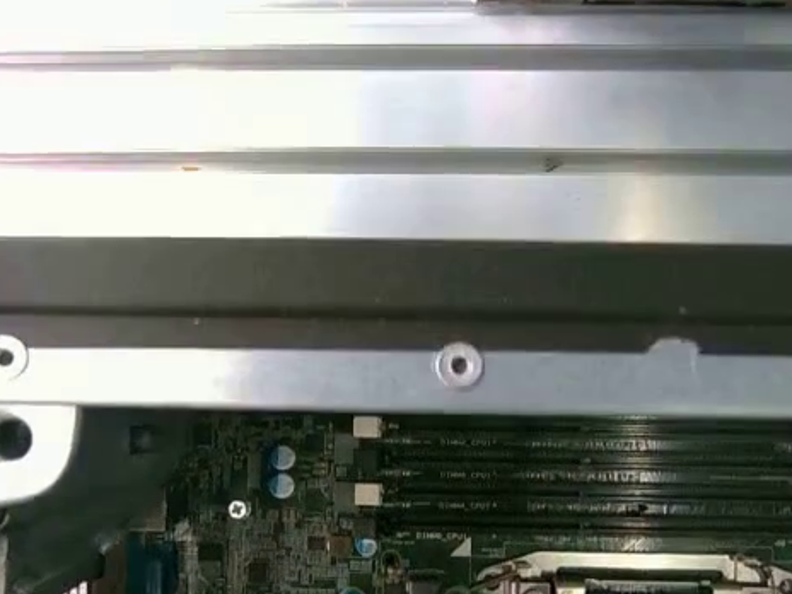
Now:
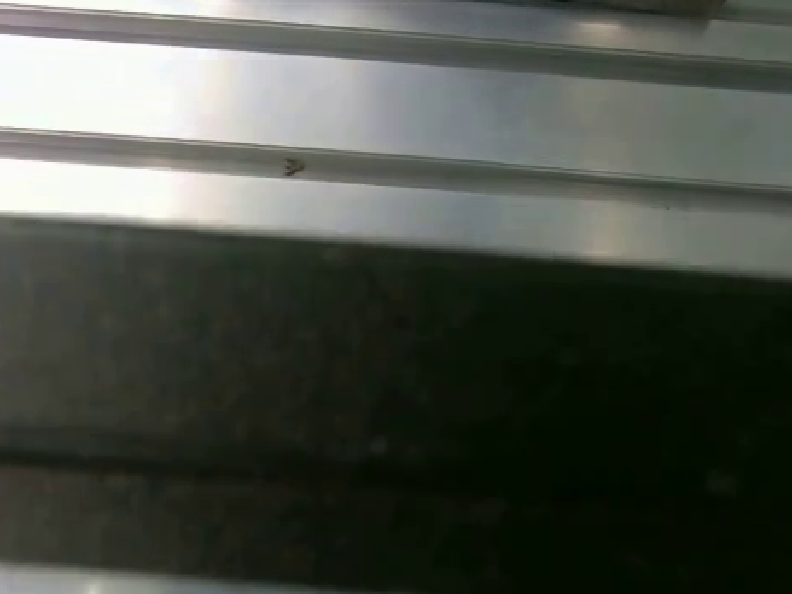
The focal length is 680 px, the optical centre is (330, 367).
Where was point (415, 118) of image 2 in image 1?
[656, 119]
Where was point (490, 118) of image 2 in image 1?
[719, 115]
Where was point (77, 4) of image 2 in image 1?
[361, 39]
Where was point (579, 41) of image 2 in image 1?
[791, 42]
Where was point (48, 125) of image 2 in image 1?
[349, 145]
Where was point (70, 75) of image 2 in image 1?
[362, 101]
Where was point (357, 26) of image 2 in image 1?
[600, 43]
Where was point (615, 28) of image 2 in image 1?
out of view
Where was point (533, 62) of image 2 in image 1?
[751, 63]
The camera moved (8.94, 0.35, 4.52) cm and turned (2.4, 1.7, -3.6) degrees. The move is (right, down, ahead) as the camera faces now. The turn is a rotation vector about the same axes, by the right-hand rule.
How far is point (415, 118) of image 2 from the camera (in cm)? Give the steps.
Same point in image 1: (656, 119)
Lens distortion: small
Corrected for the turn = (656, 119) rotated by (-2.4, -1.7, 3.6) degrees = (641, 174)
Shift in x = 641 - 415 = 226 px
Pixels from centre = 641 - 330 = 311 px
Depth = (focal length * move right - pixels from centre * move ahead) / shift = (680 * 8.94 - 311 * 4.52) / 226 = (6079.2 - 1405.72) / 226 = 4673.48 / 226 = 20.7 cm
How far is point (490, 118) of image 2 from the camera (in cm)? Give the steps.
Same point in image 1: (719, 115)
Lens distortion: small
Corrected for the turn = (719, 115) rotated by (-2.4, -1.7, 3.6) degrees = (701, 174)
Shift in x = 701 - 490 = 211 px
Pixels from centre = 701 - 330 = 371 px
Depth = (focal length * move right - pixels from centre * move ahead) / shift = (680 * 8.94 - 371 * 4.52) / 211 = (6079.2 - 1676.92) / 211 = 4402.28 / 211 = 20.9 cm
